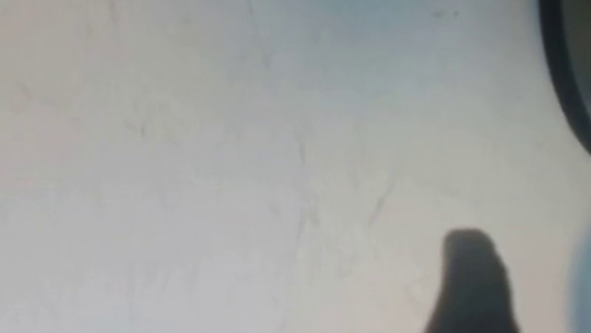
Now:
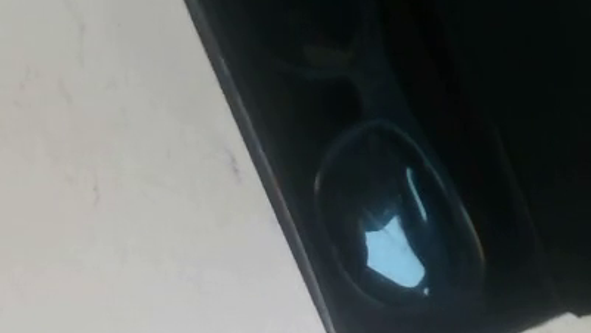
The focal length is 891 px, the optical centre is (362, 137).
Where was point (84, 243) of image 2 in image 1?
out of view
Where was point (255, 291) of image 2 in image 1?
out of view
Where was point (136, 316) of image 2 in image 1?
out of view
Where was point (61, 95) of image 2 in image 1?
out of view
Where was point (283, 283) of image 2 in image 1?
out of view
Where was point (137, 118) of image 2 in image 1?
out of view
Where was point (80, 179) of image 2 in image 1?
out of view
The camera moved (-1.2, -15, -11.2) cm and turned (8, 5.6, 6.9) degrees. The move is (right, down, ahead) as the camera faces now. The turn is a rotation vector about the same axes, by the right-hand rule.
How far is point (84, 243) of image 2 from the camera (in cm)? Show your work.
In image 1: out of view, so can't triangulate
Depth by eye ≈ 26.5 cm
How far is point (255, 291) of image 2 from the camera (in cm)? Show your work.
In image 1: out of view, so can't triangulate
Depth by eye ≈ 27.3 cm
